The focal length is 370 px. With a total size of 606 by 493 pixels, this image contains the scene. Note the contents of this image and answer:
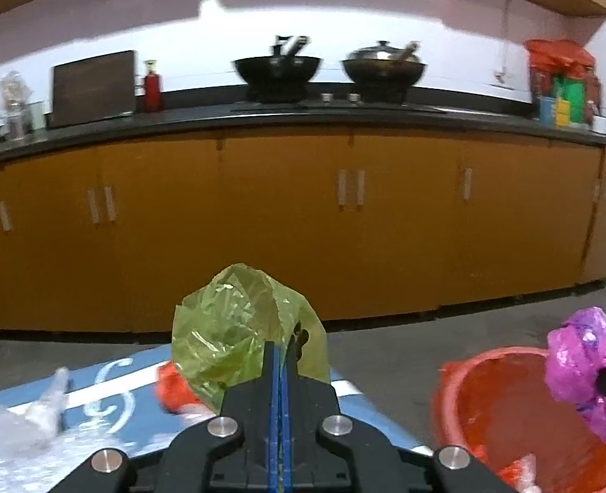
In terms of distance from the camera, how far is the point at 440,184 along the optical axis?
3.759 ft

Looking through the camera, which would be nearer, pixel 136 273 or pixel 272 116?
pixel 272 116

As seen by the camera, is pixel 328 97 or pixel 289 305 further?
pixel 328 97

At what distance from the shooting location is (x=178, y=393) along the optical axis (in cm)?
34.6

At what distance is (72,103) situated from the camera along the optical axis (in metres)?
1.298

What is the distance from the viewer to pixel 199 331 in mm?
128

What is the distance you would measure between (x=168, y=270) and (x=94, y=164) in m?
0.412

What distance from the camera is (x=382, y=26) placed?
1.430 meters

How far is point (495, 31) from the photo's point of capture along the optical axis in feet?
4.843

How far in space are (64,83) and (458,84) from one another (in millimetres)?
1805

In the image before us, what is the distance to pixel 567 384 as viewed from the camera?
0.595 feet

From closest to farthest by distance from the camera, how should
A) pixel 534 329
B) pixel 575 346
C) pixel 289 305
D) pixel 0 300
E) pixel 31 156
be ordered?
pixel 289 305, pixel 575 346, pixel 31 156, pixel 0 300, pixel 534 329

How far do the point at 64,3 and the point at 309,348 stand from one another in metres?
1.890

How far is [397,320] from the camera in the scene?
1.388m

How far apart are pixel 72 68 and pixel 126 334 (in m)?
1.172

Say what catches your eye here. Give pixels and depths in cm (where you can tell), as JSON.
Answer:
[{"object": "pink bag", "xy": [584, 367], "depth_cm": 17.8}, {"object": "green plastic bag", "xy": [234, 331], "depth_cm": 12.5}, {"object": "blue striped table", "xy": [146, 418], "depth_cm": 36.0}, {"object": "basin", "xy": [512, 409], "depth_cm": 47.2}, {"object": "clear crumpled bag", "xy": [22, 421]}]

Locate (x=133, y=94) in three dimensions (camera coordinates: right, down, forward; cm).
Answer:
(-70.0, -64.6, 135.3)

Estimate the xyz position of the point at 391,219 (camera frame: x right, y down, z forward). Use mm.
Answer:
(285, -88, 1171)
